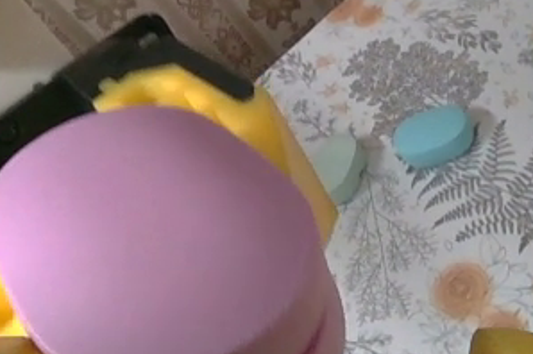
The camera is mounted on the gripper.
**Question:** Is the pink charging case seen at (160, 258) at a larger or smaller distance from the camera than the small teal blob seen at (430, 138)? Say farther or closer.
**Answer:** closer

**Question:** Horizontal direction for moving the small teal blob to the pink charging case seen at (160, 258)? (left/right)
**Answer:** left

**Question:** Looking at this image, is the small teal blob narrow enough for a gripper whose fingers open to 0.017 m? Answer yes or no.
**Answer:** no

